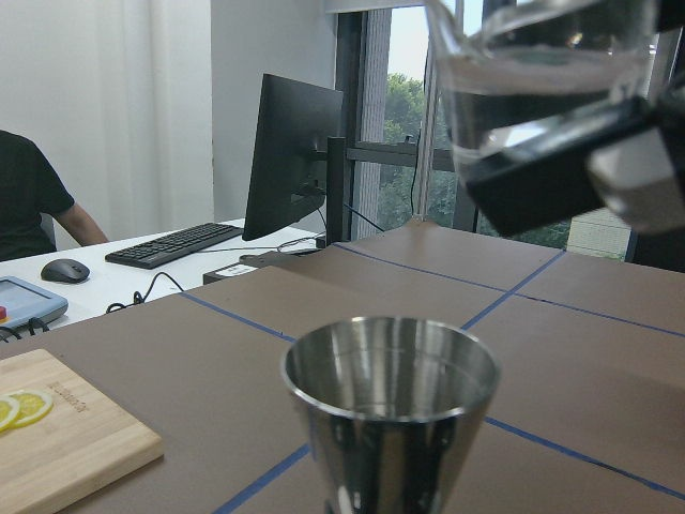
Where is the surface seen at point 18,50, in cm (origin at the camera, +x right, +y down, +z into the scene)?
(-145.1, -93.6, 221.1)

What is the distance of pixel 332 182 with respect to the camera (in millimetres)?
1188

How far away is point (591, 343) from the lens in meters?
0.695

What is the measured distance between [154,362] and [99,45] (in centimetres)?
247.2

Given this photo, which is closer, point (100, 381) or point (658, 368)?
point (100, 381)

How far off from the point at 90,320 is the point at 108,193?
7.450 ft

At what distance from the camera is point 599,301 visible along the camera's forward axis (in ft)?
2.825

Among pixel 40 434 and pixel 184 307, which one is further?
pixel 184 307

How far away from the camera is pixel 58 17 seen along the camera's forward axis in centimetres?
231.4

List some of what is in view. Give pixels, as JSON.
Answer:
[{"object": "cup", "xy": [541, 87]}]

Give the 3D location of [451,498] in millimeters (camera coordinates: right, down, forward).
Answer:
(86, 190, 396)

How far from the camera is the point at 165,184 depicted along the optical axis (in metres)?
2.561

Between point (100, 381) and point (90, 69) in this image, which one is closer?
point (100, 381)

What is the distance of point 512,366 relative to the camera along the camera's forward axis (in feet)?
2.021

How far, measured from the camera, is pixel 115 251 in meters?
1.332

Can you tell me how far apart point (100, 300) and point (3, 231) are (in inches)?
26.68

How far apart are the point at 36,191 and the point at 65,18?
1.313 m

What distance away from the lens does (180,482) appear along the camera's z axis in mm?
396
